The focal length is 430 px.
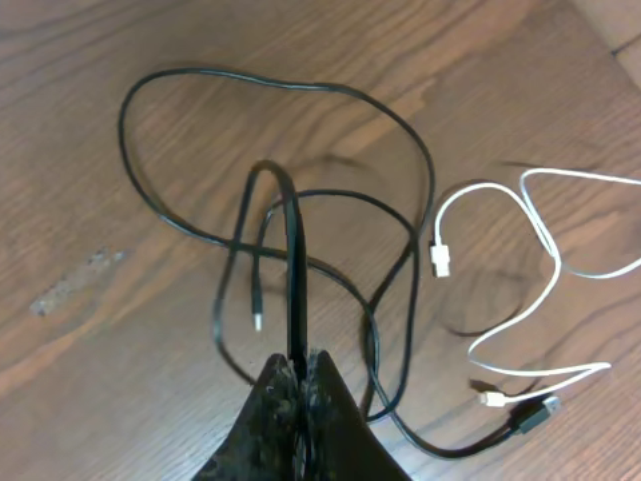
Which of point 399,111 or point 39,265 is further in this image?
point 399,111

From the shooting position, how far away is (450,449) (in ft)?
1.18

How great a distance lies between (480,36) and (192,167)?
285mm

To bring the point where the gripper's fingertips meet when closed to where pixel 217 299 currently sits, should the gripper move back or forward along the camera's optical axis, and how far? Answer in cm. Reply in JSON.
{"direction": "forward", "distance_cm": 25.2}

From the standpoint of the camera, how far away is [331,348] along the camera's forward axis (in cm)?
35.4

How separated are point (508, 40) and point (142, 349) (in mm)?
419

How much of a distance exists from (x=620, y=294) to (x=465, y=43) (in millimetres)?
260

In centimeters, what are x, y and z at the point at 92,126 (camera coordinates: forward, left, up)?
(34.8, 19.1, 9.6)

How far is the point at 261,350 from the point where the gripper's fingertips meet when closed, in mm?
261

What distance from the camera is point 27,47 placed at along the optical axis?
1.137ft

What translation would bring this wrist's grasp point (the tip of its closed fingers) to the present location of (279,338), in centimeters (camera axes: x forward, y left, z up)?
(25.5, 2.6, -4.5)

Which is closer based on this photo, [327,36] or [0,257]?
[0,257]

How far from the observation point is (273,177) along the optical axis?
0.36 meters

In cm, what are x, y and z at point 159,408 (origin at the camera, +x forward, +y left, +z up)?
(33.1, 12.6, -13.2)

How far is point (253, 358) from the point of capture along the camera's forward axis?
1.133 ft

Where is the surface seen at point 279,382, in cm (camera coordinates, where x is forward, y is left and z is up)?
(8.1, 0.8, -2.7)

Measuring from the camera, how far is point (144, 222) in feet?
1.13

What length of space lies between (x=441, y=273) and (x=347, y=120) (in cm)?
15.2

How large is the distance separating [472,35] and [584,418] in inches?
13.66

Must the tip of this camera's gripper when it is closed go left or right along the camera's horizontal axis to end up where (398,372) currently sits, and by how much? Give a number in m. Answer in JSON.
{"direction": "right", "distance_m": 0.070}

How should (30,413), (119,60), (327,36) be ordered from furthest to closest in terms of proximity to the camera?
(327,36) → (119,60) → (30,413)

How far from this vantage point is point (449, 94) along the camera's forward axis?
39.3 centimetres

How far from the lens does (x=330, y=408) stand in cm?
7.2

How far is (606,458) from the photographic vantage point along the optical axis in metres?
0.38

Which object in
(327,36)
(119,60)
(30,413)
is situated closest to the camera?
(30,413)

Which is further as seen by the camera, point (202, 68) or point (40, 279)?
point (202, 68)

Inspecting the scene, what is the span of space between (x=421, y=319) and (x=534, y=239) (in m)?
0.12
